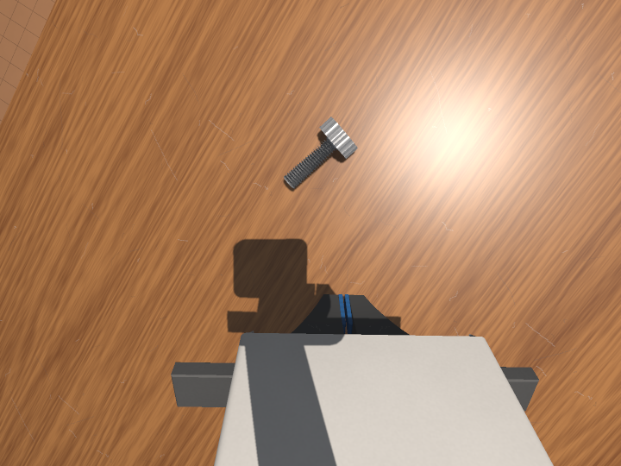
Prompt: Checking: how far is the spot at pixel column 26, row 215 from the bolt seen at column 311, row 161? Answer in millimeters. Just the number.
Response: 255

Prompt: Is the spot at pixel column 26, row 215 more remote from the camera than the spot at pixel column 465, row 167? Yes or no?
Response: Yes

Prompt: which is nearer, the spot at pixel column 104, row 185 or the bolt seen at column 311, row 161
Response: bolt seen at column 311, row 161

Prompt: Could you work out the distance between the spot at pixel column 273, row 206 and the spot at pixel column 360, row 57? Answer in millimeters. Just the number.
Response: 125

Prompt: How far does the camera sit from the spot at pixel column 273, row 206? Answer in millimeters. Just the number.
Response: 307

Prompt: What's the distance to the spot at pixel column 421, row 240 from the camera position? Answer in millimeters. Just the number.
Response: 292

